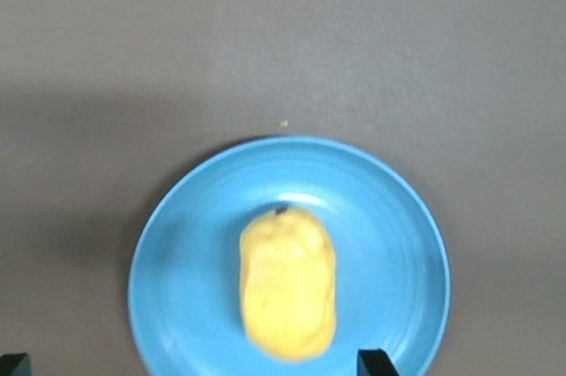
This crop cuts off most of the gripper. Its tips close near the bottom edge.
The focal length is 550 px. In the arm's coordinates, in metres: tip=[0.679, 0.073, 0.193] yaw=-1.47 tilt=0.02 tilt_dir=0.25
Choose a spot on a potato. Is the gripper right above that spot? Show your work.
Potato: at (288, 285)
Where the gripper would land: (212, 230)
Offset right in the picture ≈ 0.043 m
Offset up in the picture ≈ -0.021 m
Picture right, in the arm's axes = (cos(yaw), sin(yaw)) = (cos(-1.47), sin(-1.47)) = (0.101, -0.995)
Picture up, in the arm's axes = (-sin(yaw), cos(yaw)) = (0.995, 0.101)
Move = offset right × picture right + offset up × picture up = 0.043 × (0.101, -0.995) + (-0.021) × (0.995, 0.101) = (-0.017, -0.045) m
Target = tip + move = (0.679, 0.073) + (-0.017, -0.045) = (0.662, 0.028) m
Distance to move = √((-0.017)² + (-0.045)²) = 0.048 m
Lined up (within 0.02 m)? 0.048 ≥ 0.02, so no
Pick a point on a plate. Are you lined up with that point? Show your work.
Plate: at (187, 309)
Where the gripper would land: (212, 230)
Offset right in the picture ≈ -0.016 m
Offset up in the picture ≈ -0.050 m
Picture right, in the arm's axes = (cos(yaw), sin(yaw)) = (cos(-1.47), sin(-1.47)) = (0.101, -0.995)
Picture up, in the arm's axes = (-sin(yaw), cos(yaw)) = (0.995, 0.101)
Move = offset right × picture right + offset up × picture up = -0.016 × (0.101, -0.995) + (-0.050) × (0.995, 0.101) = (-0.051, 0.011) m
Target = tip + move = (0.679, 0.073) + (-0.051, 0.011) = (0.628, 0.084) m
Distance to move = √((-0.051)² + 0.011²) = 0.052 m
Lined up (within 0.02 m)? 0.052 ≥ 0.02, so no
